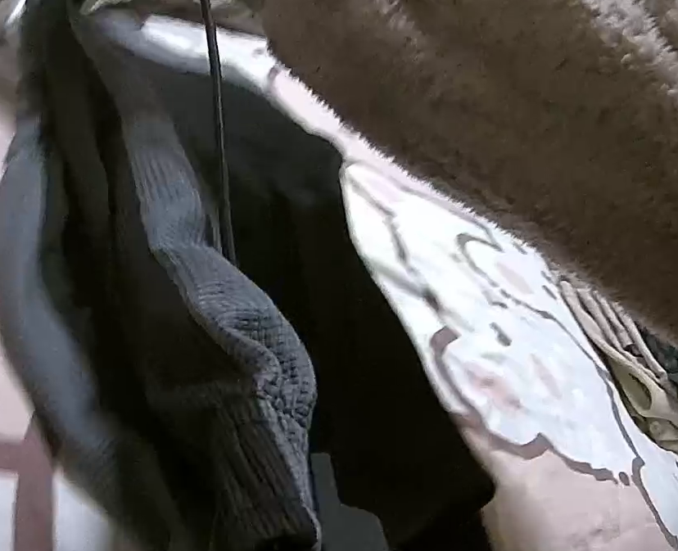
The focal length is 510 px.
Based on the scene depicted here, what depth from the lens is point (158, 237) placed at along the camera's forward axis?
14.7cm

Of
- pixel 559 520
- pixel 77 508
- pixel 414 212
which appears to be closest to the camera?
pixel 77 508

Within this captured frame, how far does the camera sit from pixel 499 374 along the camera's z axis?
355 mm

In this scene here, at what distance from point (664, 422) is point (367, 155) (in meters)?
0.455

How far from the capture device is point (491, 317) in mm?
421

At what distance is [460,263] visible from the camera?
0.465 m

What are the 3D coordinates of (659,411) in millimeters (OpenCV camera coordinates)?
(360, 134, 456)

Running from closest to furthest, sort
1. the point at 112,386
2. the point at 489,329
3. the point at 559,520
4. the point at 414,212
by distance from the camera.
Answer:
the point at 112,386 → the point at 559,520 → the point at 489,329 → the point at 414,212

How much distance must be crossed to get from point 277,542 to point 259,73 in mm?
584

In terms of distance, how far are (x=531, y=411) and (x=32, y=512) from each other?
1.079 feet

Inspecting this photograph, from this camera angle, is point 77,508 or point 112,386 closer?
point 77,508

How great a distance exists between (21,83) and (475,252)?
441mm

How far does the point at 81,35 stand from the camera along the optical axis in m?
0.256

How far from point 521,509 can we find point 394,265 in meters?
0.198

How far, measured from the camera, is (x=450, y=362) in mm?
325

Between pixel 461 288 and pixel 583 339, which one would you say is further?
pixel 583 339

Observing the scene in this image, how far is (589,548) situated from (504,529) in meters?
0.092

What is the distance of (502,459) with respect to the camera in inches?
11.04

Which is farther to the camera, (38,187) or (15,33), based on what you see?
(15,33)

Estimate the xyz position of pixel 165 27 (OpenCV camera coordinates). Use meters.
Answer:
(-0.202, -0.317, 0.544)

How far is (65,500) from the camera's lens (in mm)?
122

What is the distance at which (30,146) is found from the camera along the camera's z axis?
21.7 cm

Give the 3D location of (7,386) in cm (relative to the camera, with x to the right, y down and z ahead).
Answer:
(-10.8, 3.4, 13.5)
